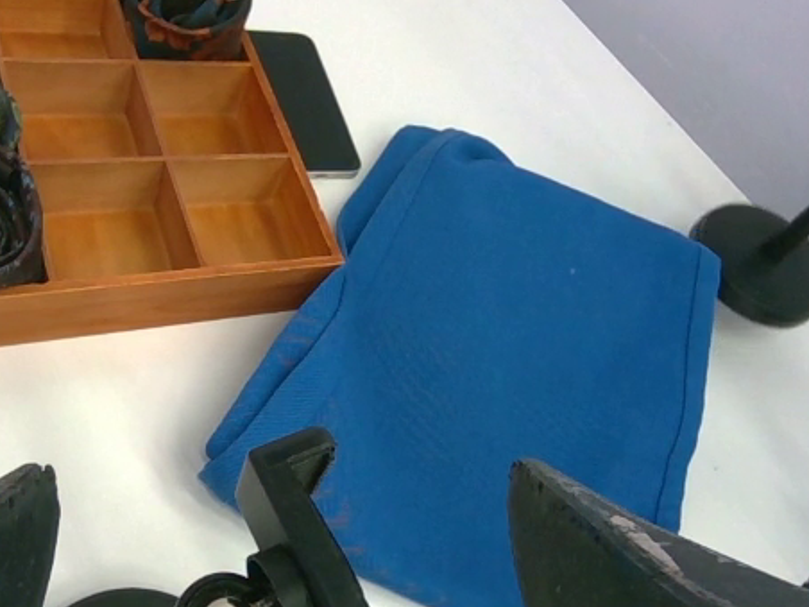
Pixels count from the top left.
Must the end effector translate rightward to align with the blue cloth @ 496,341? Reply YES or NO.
YES
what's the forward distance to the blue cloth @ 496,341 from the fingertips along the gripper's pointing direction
9.8 in
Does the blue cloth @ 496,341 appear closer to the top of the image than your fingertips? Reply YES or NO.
YES
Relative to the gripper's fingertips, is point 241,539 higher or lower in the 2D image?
lower
